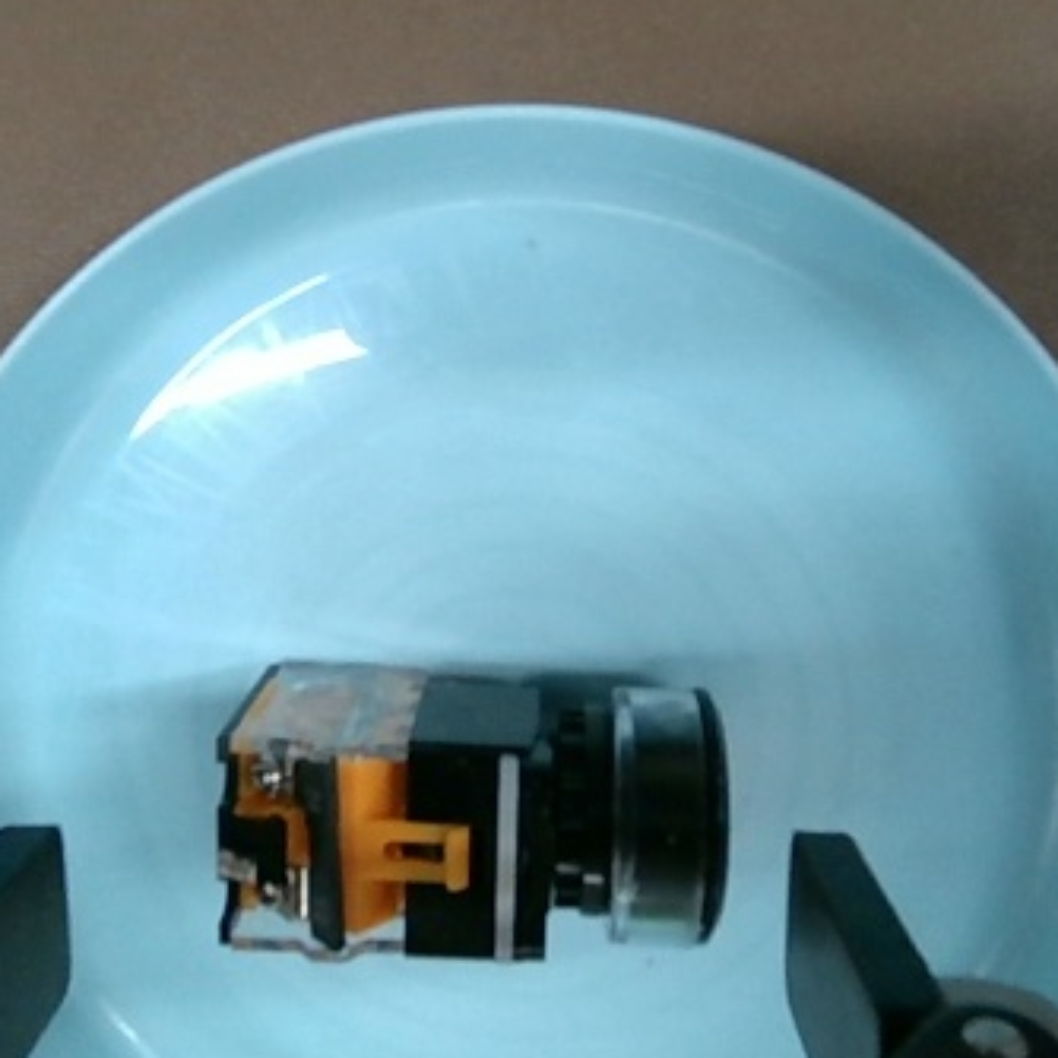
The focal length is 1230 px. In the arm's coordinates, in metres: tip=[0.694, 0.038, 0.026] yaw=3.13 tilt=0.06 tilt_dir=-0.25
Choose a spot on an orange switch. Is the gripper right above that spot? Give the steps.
Orange switch: pixel (464, 809)
Spot straight below the gripper: (427, 899)
Error right in the picture ≈ 0.006 m
Error up in the picture ≈ 0.014 m
Picture right, in the arm's axes = (cos(yaw), sin(yaw)) = (cos(3.13), sin(3.13)) = (-1.000, 0.012)
Picture up, in the arm's axes = (-sin(yaw), cos(yaw)) = (-0.012, -1.000)
Move = error right × picture right + error up × picture up = 0.006 × (-1.000, 0.012) + 0.014 × (-0.012, -1.000) = (-0.006, -0.014) m
Goal = tip + move = (0.694, 0.038) + (-0.006, -0.014) = (0.688, 0.024) m
Distance to move = √((-0.006)² + (-0.014)²) = 0.015 m
Lined up (within 0.02 m)? 0.015 < 0.02, so yes
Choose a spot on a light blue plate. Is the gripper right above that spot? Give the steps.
Light blue plate: pixel (527, 264)
Spot straight below the gripper: (427, 899)
Error right in the picture ≈ 0.014 m
Error up in the picture ≈ 0.085 m
Picture right, in the arm's axes = (cos(yaw), sin(yaw)) = (cos(3.13), sin(3.13)) = (-1.000, 0.012)
Picture up, in the arm's axes = (-sin(yaw), cos(yaw)) = (-0.012, -1.000)
Move = error right × picture right + error up × picture up = 0.014 × (-1.000, 0.012) + 0.085 × (-0.012, -1.000) = (-0.015, -0.085) m
Goal = tip + move = (0.694, 0.038) + (-0.015, -0.085) = (0.679, -0.047) m
Distance to move = √((-0.015)² + (-0.085)²) = 0.086 m
Lined up (within 0.02 m)? 0.086 ≥ 0.02, so no
